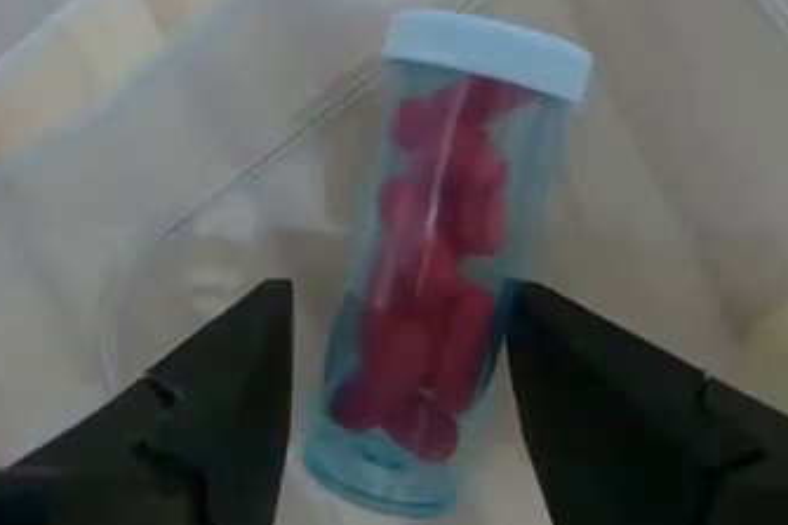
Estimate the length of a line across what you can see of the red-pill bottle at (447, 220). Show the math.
True size ≈ 6.6 cm
Edge pixels: (375, 510), (497, 21)
Apparent size = sqrt((497 - 375)^2 + (510 - 21)^2) = 504 px
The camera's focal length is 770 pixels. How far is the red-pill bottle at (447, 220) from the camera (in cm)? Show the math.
Distance = focal length * true size / apparent size = 770 * 6.6 / 504 = 10.1 cm
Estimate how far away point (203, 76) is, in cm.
12.3
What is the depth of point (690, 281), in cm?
11.6
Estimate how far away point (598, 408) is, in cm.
7.8
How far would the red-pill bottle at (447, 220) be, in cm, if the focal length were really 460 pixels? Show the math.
Distance = focal length * true size / apparent size = 460 * 6.6 / 504 = 6.0 cm
